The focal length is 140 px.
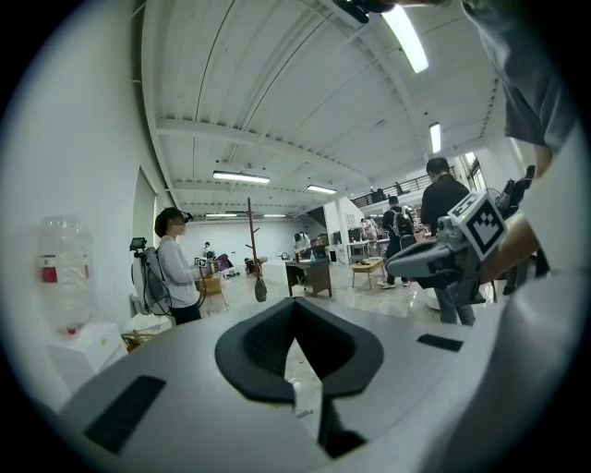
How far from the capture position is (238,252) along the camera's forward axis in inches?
216.60

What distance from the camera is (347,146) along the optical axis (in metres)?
2.76

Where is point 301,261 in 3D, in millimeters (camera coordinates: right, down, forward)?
(81, 656, 2915)

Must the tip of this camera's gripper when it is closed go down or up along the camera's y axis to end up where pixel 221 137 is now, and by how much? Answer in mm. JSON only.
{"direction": "up", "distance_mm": 1415}

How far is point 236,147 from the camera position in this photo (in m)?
2.25

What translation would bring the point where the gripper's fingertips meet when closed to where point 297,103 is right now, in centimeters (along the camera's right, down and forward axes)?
(-0.6, -184.7, 147.3)

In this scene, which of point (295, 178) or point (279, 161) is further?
point (295, 178)

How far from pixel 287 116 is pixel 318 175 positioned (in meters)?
2.37

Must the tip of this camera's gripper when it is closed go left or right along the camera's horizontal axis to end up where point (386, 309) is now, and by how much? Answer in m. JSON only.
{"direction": "right", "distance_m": 1.278}

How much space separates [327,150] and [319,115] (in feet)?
3.46

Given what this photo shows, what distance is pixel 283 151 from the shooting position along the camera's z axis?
2396 mm

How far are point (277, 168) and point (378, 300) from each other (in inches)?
138.86

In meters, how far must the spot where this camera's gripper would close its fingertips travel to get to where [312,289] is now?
2.75

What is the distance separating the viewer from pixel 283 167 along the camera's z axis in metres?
3.32

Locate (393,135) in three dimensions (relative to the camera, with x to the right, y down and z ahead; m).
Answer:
(2.080, -2.070, 2.337)

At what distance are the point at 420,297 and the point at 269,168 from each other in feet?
13.19

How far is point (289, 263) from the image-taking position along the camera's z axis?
300.6 centimetres

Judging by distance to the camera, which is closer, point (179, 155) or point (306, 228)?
point (179, 155)

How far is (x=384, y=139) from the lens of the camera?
8.282 feet

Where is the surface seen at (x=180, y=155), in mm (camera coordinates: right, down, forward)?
(-2212, -1422, 2005)

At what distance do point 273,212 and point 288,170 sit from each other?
2.55 m

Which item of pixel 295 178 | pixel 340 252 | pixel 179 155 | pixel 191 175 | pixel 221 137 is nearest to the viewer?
pixel 221 137

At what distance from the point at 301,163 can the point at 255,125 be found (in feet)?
5.21

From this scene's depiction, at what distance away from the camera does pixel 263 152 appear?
8.529ft

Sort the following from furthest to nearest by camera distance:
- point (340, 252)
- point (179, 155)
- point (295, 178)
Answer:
1. point (340, 252)
2. point (295, 178)
3. point (179, 155)

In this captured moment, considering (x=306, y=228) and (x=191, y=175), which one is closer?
(x=191, y=175)

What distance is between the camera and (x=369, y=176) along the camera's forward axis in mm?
4600
